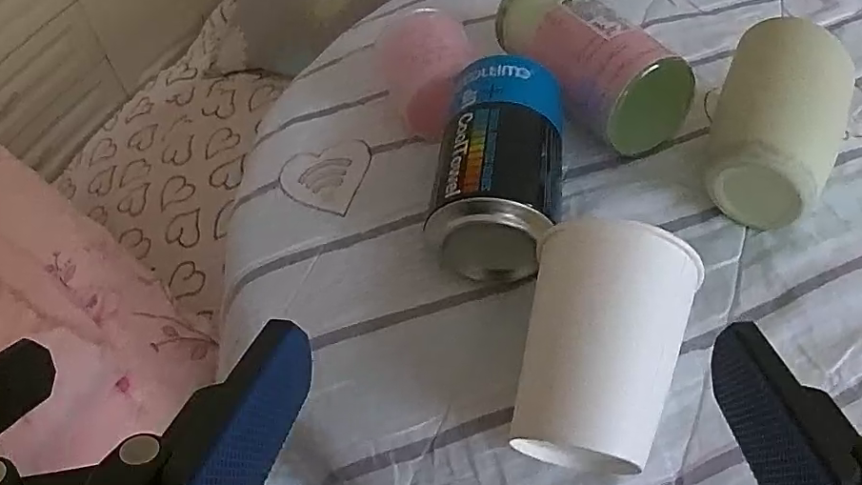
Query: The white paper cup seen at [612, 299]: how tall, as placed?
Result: 64 millimetres
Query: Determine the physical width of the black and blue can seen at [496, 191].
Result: 60 millimetres
